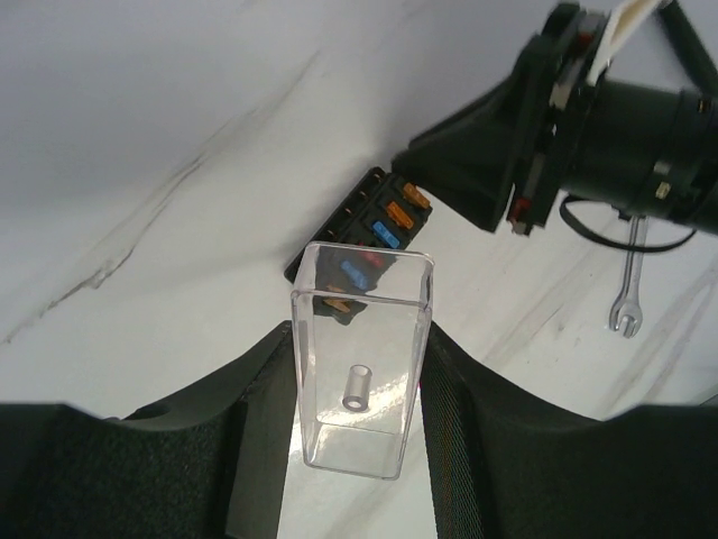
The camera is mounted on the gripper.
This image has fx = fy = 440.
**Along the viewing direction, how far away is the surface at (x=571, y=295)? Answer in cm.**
36.5 centimeters

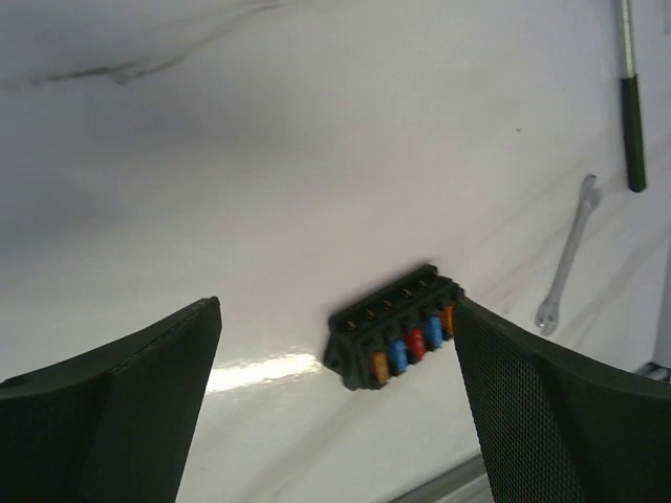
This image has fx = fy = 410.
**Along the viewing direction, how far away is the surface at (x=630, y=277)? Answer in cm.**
52.8 centimeters

